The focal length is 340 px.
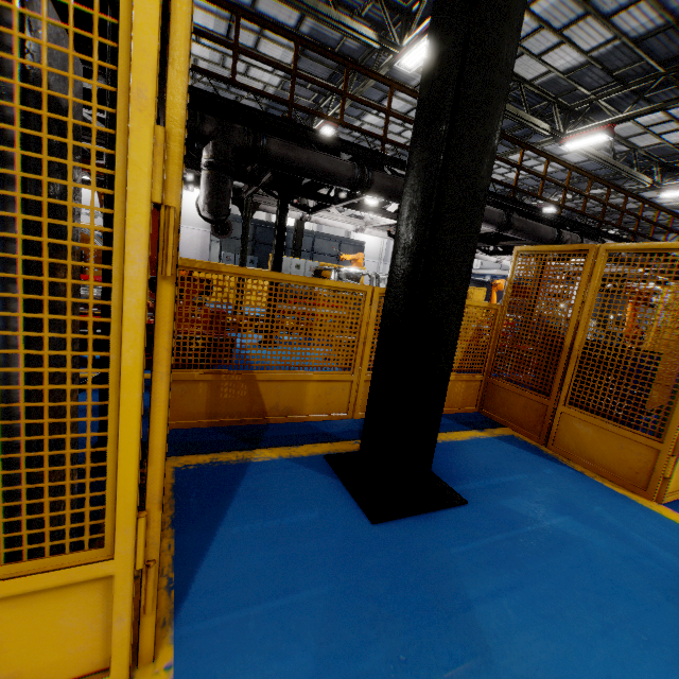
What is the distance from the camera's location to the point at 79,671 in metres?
1.16

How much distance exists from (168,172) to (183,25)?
1.25ft

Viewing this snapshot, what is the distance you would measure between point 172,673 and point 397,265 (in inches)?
93.0

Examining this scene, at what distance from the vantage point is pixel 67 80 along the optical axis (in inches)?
46.6

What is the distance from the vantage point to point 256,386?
3303 mm

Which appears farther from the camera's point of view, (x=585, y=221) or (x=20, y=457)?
(x=585, y=221)

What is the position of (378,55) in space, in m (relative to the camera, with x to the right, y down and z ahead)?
(1.23, -9.04, 10.81)

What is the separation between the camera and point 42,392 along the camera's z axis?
1129 mm

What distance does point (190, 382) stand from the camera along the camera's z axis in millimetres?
3035

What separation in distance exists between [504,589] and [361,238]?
35446mm

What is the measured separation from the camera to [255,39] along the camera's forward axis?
11.7 metres

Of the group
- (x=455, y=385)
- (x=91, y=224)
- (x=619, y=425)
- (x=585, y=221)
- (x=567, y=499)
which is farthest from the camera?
(x=585, y=221)

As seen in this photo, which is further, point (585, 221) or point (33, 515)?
point (585, 221)

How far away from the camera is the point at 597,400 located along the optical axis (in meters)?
3.43

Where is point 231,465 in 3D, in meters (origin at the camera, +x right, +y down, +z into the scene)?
(-0.83, 0.97, 2.62)

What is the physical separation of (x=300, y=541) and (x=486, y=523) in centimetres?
132

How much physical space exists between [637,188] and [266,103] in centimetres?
1883

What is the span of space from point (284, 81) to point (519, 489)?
16565 mm

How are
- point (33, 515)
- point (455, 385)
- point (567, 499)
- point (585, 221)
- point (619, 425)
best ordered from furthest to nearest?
point (585, 221) → point (455, 385) → point (619, 425) → point (567, 499) → point (33, 515)

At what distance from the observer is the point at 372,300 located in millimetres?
3619

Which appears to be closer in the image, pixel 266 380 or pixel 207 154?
pixel 266 380

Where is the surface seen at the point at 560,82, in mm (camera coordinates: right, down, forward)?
(7564, -8798, 11609)

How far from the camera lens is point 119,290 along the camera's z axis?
973mm
